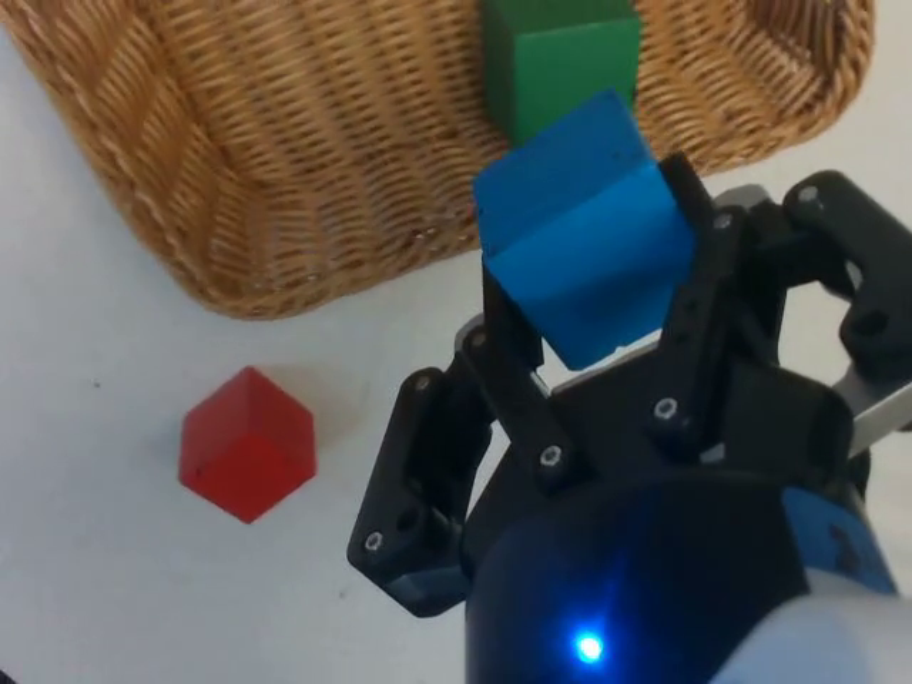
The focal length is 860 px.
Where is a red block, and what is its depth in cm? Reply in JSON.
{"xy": [248, 445], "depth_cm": 42.5}
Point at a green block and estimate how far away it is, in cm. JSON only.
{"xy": [556, 53], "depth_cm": 31.9}
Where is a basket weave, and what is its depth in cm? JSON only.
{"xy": [289, 148], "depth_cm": 37.7}
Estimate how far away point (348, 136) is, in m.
0.378
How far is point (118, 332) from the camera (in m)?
0.433
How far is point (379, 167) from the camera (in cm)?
38.3
